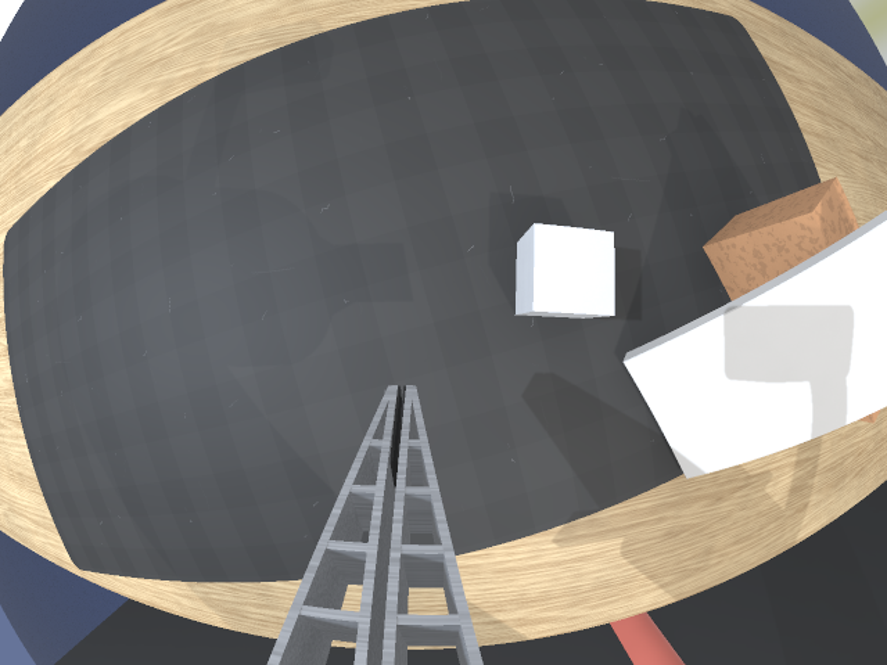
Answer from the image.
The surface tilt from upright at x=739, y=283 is 0°.
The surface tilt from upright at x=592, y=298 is 90°.
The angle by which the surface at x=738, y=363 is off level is 46°.
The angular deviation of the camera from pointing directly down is 1°.
